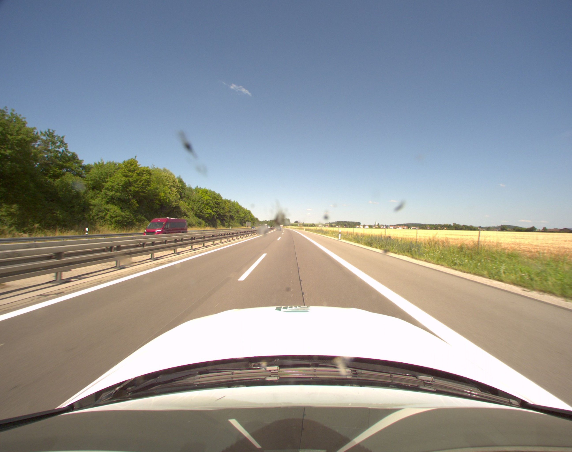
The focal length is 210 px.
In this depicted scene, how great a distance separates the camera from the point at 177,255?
1159cm

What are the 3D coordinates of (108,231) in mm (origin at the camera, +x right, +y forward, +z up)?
(-23534, 27742, -837)

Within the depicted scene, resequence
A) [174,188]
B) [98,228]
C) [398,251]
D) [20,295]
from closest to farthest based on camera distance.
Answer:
[20,295] → [398,251] → [98,228] → [174,188]

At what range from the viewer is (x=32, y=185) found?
20296 millimetres

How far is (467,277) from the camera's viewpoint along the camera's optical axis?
617cm

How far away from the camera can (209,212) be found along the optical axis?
6650 centimetres

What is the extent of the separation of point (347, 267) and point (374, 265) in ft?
3.93

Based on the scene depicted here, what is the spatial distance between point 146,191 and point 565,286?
4208 cm

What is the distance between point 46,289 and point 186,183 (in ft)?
196

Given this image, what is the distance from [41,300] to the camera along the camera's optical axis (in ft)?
15.2

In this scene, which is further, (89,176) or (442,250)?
(89,176)

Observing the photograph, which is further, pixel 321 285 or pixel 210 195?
pixel 210 195

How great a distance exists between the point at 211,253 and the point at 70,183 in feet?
80.7

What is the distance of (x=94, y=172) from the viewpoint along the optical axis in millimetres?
28086

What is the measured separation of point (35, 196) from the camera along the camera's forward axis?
21393 mm

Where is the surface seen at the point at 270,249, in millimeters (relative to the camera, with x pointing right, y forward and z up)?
(-1228, 13767, -1602)

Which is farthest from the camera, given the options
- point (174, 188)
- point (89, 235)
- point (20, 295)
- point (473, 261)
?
point (174, 188)

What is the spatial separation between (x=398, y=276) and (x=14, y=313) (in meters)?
8.57

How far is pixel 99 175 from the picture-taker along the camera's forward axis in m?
28.7

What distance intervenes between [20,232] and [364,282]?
29119 millimetres

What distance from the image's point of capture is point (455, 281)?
18.5 feet

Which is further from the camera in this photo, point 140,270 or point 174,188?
point 174,188

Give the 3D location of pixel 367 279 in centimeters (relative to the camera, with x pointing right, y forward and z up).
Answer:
(216, 595, -150)
